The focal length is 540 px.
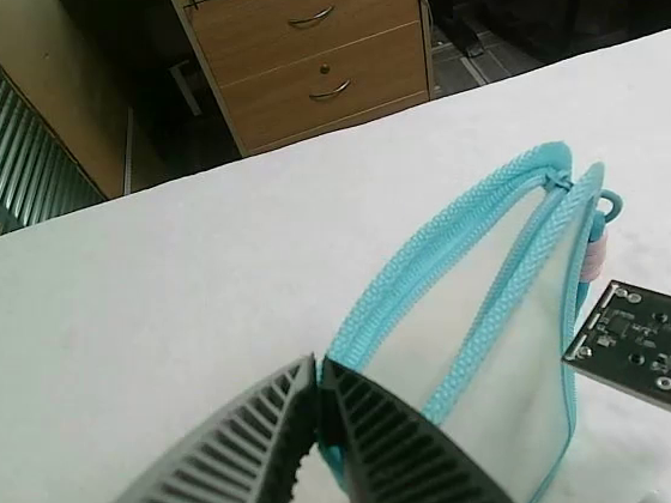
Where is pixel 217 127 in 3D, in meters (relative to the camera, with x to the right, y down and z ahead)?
(-0.544, -0.571, 2.524)

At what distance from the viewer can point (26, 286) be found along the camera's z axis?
60.4cm

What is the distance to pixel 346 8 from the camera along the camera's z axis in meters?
1.515

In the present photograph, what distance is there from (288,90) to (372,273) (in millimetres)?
1283

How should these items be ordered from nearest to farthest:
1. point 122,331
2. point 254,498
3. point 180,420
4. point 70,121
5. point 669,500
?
point 254,498
point 669,500
point 180,420
point 122,331
point 70,121

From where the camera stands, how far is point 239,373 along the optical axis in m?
0.460

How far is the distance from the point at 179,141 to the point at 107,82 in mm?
549

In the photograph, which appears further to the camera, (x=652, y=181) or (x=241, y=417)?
(x=652, y=181)

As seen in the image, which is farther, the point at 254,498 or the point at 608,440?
the point at 608,440

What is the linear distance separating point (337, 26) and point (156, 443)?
53.95 inches

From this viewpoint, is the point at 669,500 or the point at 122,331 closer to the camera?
the point at 669,500

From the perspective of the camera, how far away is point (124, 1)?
88.00 inches

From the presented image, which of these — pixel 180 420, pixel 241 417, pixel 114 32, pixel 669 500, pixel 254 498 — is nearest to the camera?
pixel 254 498

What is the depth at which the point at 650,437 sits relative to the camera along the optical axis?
342 mm

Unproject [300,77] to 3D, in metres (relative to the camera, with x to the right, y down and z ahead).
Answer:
(-0.106, -0.522, 1.638)

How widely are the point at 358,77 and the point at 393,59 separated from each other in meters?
0.117

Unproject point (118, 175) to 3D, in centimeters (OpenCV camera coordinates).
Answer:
(-70.2, -24.6, 177.7)

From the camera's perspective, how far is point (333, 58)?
63.56 inches

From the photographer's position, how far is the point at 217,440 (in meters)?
0.101

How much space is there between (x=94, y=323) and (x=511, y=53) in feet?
7.607

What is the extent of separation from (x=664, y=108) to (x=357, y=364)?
542 millimetres

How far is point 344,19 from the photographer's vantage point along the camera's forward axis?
1536 mm

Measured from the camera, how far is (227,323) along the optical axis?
499 mm
